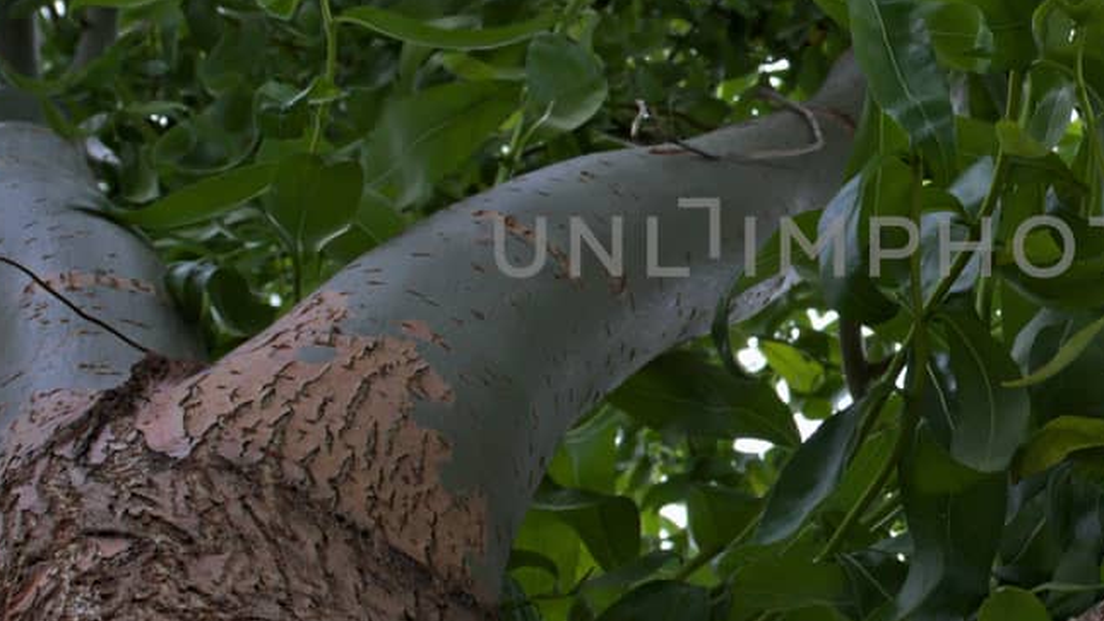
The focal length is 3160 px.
**What does the tree branch @ (502,334) measure across?
a: 0.40 meters
b: 0.13 meters
c: 0.23 meters
d: 0.08 meters**
b

**Estimate the distance between the camera and the tree branch @ (502,334).
a: 4.21 meters
b: 2.67 meters
c: 1.07 meters
d: 1.69 meters**
d

